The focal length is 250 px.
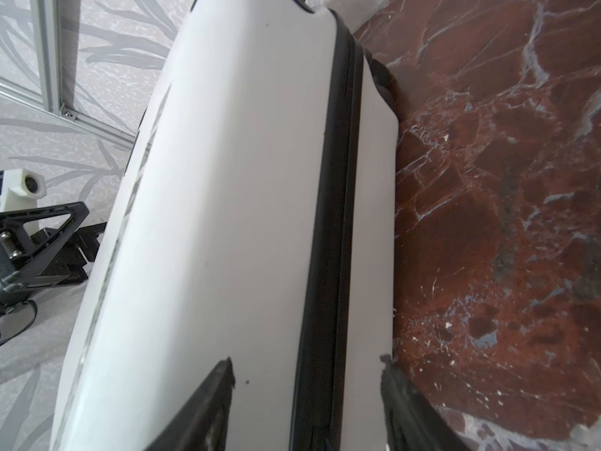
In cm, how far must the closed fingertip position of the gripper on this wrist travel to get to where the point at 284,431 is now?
5.4

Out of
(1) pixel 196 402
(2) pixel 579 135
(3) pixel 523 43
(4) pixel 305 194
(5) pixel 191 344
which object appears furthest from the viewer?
(3) pixel 523 43

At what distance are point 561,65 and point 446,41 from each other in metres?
0.12

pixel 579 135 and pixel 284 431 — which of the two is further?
pixel 579 135

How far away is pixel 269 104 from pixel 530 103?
0.21 metres

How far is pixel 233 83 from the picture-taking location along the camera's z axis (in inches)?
5.04

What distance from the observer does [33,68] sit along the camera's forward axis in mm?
589

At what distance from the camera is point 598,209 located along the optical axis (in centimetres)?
15.5

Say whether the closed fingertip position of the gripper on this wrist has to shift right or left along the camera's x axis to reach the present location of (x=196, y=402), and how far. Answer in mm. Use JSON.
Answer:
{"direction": "left", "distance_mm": 29}

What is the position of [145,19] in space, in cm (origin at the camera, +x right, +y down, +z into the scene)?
(-28.2, -35.1, 46.8)

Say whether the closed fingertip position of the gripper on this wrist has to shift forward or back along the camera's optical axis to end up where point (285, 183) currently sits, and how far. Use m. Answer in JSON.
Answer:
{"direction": "forward", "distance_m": 0.044}

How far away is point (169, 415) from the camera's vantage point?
100 mm

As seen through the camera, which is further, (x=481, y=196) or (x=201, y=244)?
(x=481, y=196)

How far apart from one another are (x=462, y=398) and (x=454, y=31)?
1.051 ft

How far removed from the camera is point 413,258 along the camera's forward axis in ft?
0.77

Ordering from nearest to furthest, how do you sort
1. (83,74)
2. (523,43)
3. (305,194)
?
(305,194) < (523,43) < (83,74)

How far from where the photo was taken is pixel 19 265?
25.2 centimetres

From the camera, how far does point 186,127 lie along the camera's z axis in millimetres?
126

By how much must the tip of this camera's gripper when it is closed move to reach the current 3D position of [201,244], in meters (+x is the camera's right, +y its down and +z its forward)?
(-0.044, -0.044, 0.019)

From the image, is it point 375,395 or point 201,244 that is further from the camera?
point 375,395

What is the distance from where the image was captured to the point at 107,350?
11.0 centimetres

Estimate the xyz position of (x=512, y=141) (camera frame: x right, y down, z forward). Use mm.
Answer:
(168, -62, 199)

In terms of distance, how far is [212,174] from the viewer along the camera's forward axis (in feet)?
0.39

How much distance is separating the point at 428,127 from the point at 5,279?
0.44 m

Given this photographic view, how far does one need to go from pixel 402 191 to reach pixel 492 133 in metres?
0.08

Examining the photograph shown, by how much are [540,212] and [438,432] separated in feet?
0.60

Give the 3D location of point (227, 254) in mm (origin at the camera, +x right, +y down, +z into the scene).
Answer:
(-34, 13, 118)
